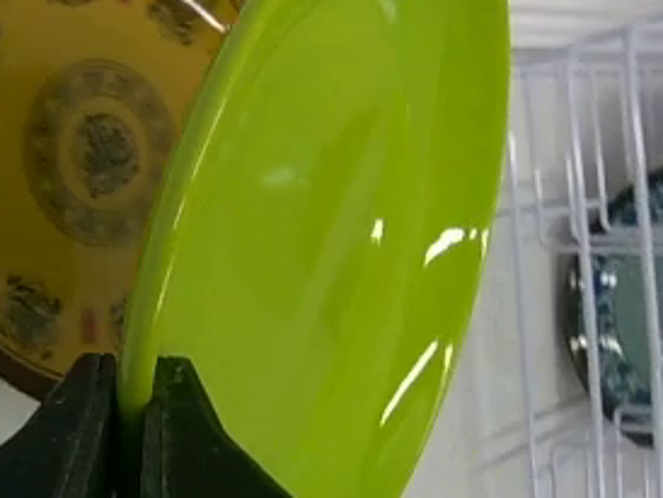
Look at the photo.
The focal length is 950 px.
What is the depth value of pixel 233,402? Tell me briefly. Approximately 7.6 inches.
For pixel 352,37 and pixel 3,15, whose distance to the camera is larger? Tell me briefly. My answer is pixel 3,15.
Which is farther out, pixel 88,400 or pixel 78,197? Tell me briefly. Pixel 78,197.
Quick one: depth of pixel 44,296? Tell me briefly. I'd say 10.1 inches.
